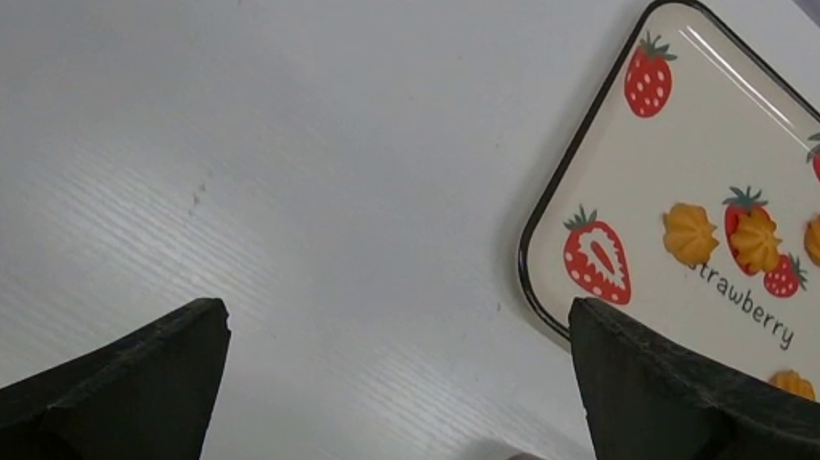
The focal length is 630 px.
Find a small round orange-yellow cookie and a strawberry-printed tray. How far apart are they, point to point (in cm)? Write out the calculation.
Small round orange-yellow cookie: pixel (690, 241), depth ≈ 42.7 cm
Strawberry-printed tray: pixel (694, 125), depth ≈ 44.4 cm
Offset across the image ≈ 8.3 cm
Depth offset = 44.4 − 42.7 = 1.7 cm
Straight-line distance = √(offset across the image² + depth offset²) = √(8.3² + 1.7²) = 8.5 cm
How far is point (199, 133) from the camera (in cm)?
32.9
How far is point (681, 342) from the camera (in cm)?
41.7
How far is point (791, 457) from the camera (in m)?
0.064
